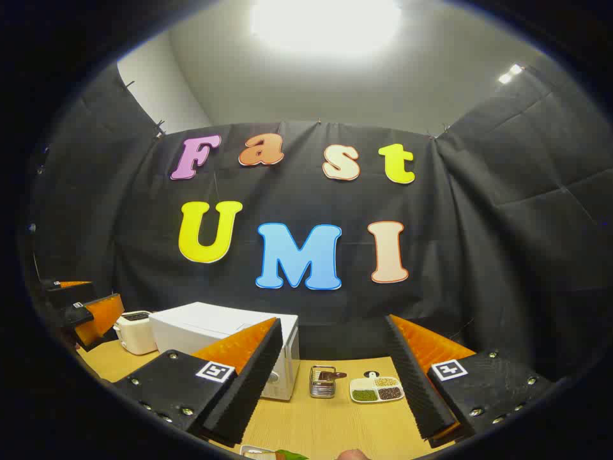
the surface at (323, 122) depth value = 103.0 cm
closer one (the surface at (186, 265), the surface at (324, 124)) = the surface at (186, 265)
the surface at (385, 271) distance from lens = 78.4 cm
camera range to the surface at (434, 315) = 67.9 cm
